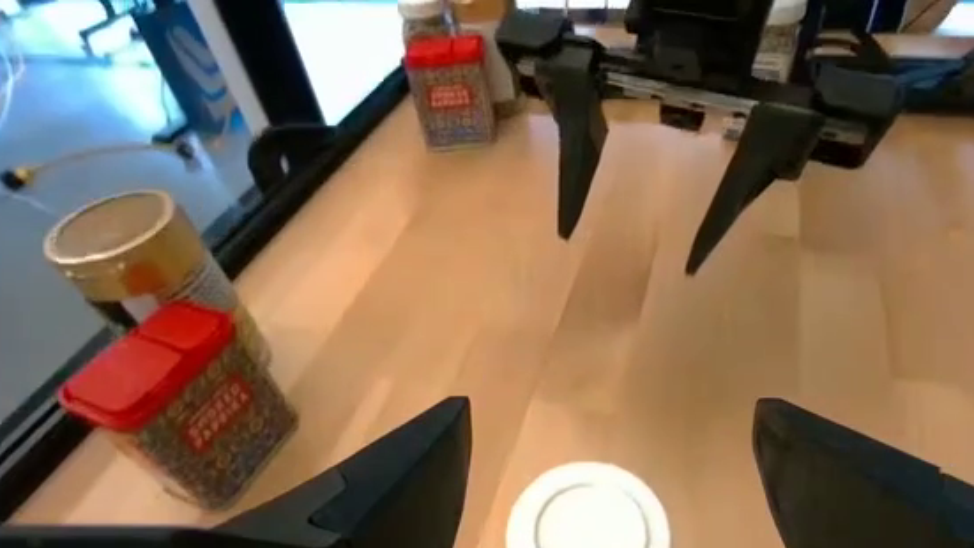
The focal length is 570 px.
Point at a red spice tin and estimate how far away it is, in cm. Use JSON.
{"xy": [175, 389], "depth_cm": 24.4}
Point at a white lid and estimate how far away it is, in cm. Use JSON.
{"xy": [587, 522], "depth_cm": 15.5}
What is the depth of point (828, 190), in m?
0.426
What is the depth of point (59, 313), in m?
1.762
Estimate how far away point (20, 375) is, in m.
1.587
